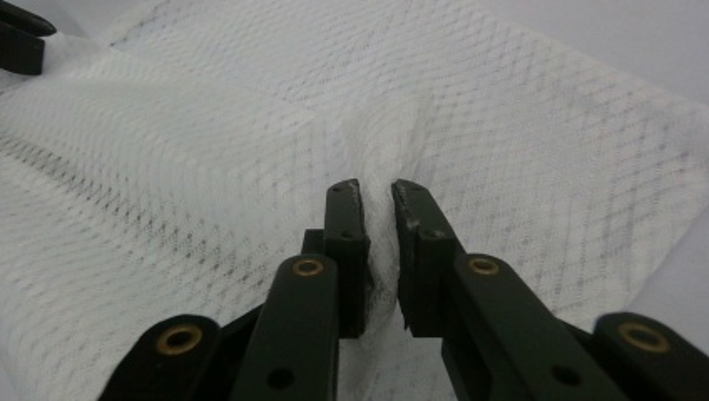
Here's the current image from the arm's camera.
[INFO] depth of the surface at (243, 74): 194 millimetres
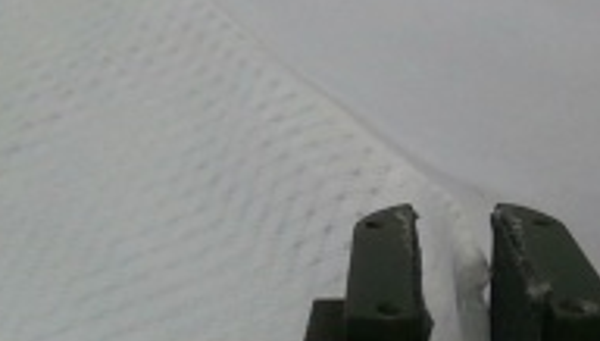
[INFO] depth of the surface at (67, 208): 180 millimetres
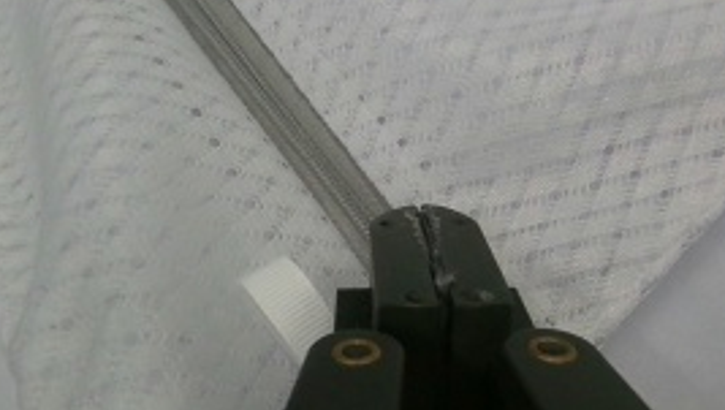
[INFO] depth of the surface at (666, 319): 100 millimetres
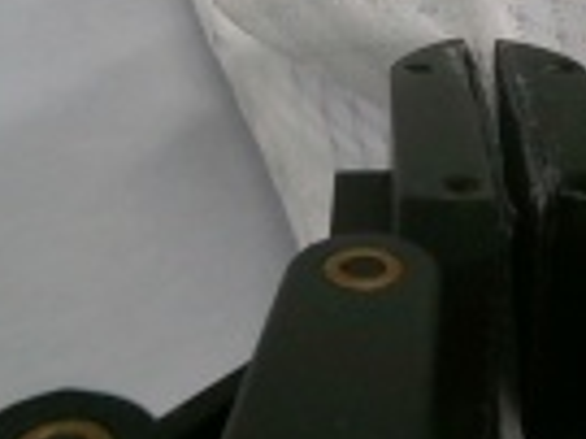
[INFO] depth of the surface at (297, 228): 139 millimetres
